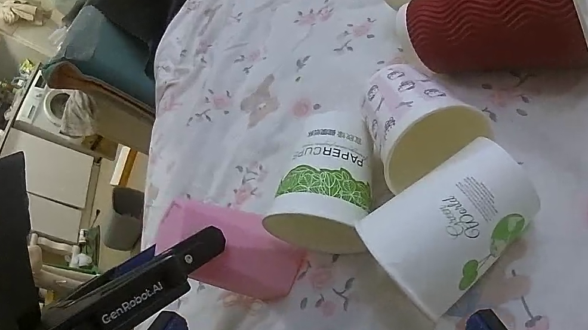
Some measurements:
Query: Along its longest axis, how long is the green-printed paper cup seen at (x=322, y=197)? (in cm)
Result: approx. 9.6 centimetres
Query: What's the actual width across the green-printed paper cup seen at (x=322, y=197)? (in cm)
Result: approx. 5.5 centimetres
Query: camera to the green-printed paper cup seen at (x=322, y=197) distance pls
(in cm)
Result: approx. 21.3 centimetres
